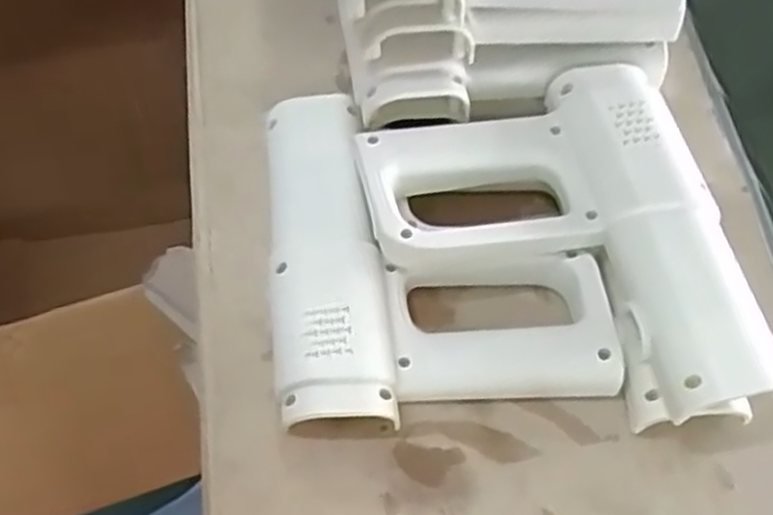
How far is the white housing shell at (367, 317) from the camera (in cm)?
43.3
